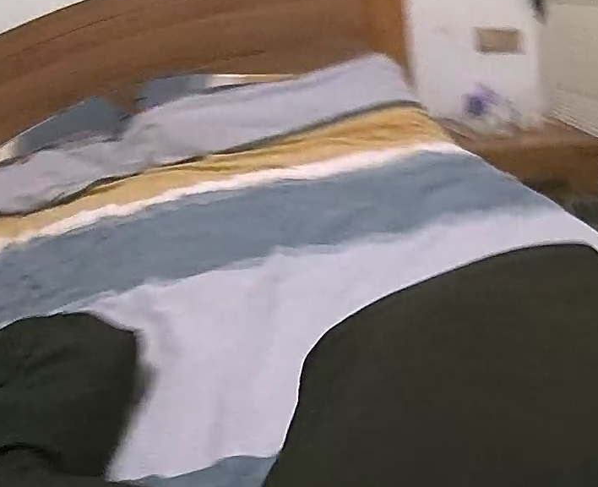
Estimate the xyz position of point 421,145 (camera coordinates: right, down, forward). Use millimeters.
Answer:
(249, -210, 1056)

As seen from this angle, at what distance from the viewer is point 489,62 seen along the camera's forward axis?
1465 millimetres

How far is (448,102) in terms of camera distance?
1506 millimetres

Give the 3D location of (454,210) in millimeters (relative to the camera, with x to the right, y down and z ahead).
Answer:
(226, -55, 744)

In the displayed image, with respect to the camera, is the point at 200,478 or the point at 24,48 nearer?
the point at 200,478

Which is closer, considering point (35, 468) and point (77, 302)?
point (35, 468)

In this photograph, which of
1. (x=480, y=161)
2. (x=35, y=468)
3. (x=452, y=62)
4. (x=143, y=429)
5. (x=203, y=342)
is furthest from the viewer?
(x=452, y=62)

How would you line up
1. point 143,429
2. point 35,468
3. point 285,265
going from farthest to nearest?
point 285,265 → point 143,429 → point 35,468

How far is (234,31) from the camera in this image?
1320 millimetres

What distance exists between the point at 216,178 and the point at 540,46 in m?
1.13

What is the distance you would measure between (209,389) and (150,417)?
0.06 meters

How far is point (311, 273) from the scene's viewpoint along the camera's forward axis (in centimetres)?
62.6

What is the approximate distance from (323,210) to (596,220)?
743 mm

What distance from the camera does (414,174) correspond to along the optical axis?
0.91 m

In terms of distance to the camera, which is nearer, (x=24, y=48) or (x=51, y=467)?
(x=51, y=467)

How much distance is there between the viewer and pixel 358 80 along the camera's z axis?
1196mm

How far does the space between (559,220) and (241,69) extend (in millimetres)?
958

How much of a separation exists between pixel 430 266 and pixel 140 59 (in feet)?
3.50

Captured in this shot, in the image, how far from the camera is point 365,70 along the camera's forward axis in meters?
1.22

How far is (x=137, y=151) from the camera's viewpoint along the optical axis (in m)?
1.18

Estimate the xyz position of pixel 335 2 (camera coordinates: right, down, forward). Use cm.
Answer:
(8.6, -66.9, 131.7)

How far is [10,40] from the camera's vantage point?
1.23 m

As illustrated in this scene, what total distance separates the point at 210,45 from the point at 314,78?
0.32 meters
